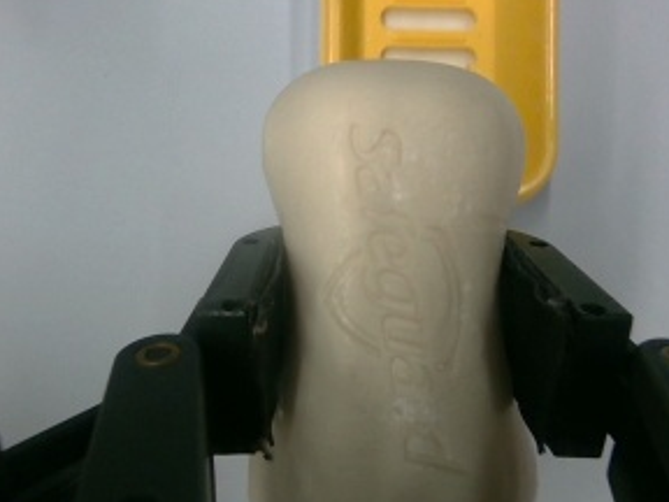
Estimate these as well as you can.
1. From the camera's point of view, which is nearer: the soap at x=393, y=270 or the yellow dish at x=440, y=38? Tell me briefly.
The soap, I think.
2. how far apart the yellow dish at x=440, y=38 and the soap at x=393, y=270
Answer in a sentence.
I get 181 mm.
3. Depth of the spot at x=1, y=254 from the viewer? Tell me briefly.
Around 229 mm.
4. depth from camera for the spot at x=317, y=131
Answer in a sentence.
It's roughly 78 mm from the lens.
5. What's the distance to the spot at x=15, y=17 from the camera position? Tell me briefly.
225 mm from the camera.
6. How much distance lies between the spot at x=15, y=17 and the spot at x=1, y=254, point to point? Tell me briefly.
Close to 107 mm.
7. Which is further into the scene, the spot at x=375, y=342 or the spot at x=49, y=82? Answer in a sentence.
The spot at x=49, y=82 is the farther one.
8. How far do you reckon the spot at x=488, y=159 is from the spot at x=317, y=131? Answer in a sentence.
That's roughly 27 mm.
